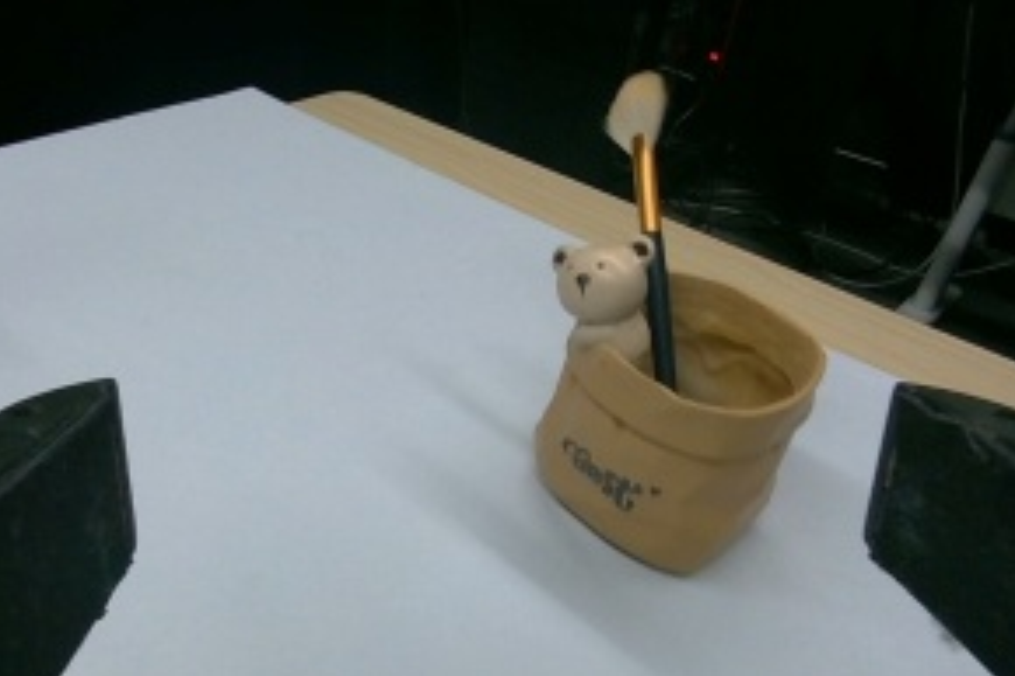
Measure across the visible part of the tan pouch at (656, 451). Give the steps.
Actual span ≈ 9.6 cm
Endpoints: (612, 541), (737, 290)
Apparent span = √((737 − 612)² + (541 − 290)²) = 280 px
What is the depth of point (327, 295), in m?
0.391
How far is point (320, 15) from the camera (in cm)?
156.1
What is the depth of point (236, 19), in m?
1.409
